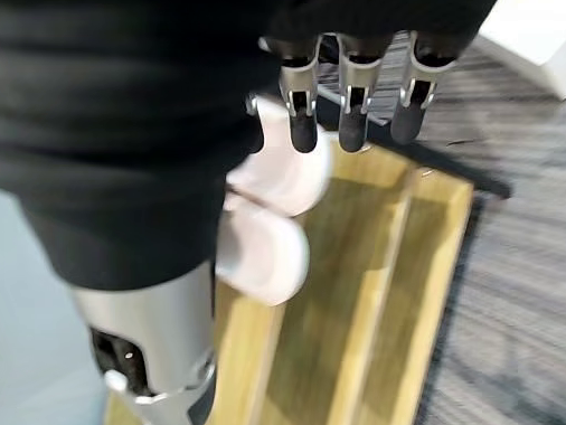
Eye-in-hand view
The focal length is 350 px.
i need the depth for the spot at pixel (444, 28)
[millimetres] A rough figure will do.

67 mm

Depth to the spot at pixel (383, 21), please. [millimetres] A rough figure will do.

63 mm

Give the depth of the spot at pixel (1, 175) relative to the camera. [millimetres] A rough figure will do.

49 mm

